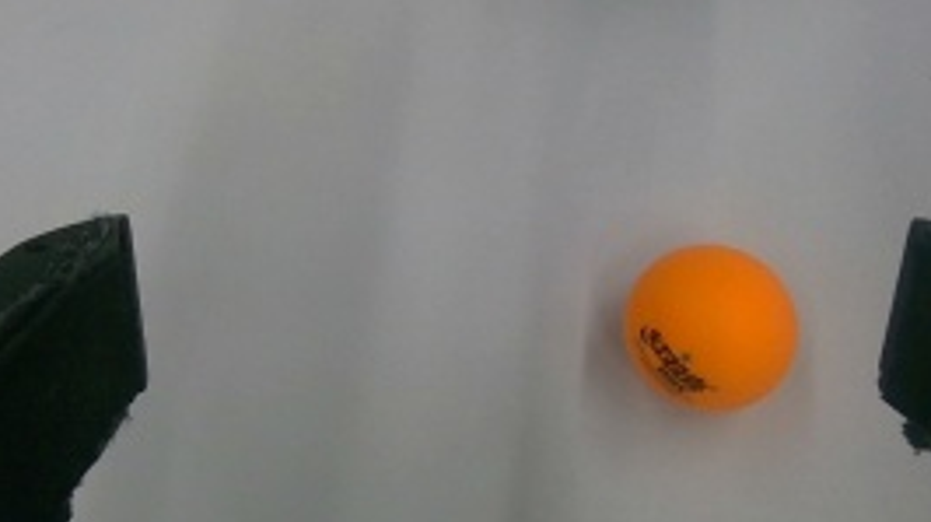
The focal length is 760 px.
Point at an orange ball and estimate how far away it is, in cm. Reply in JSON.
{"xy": [712, 327], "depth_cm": 17.1}
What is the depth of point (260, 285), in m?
0.23
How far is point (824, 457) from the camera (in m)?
0.19
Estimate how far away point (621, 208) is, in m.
0.22
